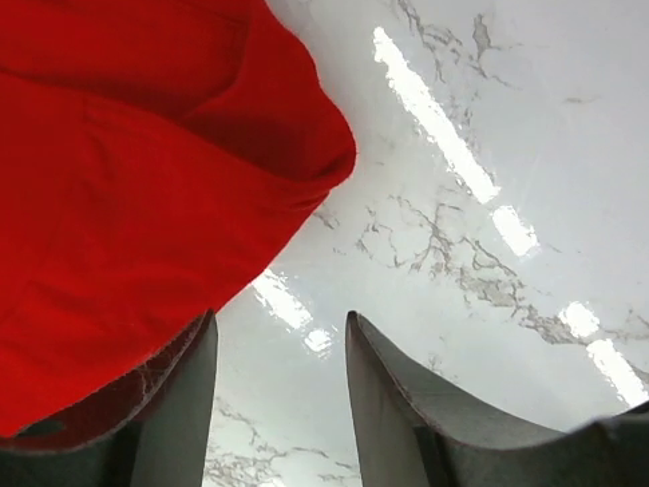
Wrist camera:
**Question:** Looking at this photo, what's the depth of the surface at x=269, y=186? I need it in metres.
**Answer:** 0.191 m

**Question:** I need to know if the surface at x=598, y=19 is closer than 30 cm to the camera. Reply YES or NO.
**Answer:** YES

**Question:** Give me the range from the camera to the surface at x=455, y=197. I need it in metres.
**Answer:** 0.198 m

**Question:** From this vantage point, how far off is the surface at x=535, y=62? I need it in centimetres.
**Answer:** 17.9 cm

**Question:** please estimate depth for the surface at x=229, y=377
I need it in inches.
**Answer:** 9.1 in

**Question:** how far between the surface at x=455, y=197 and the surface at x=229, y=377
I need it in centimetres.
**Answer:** 12.4 cm

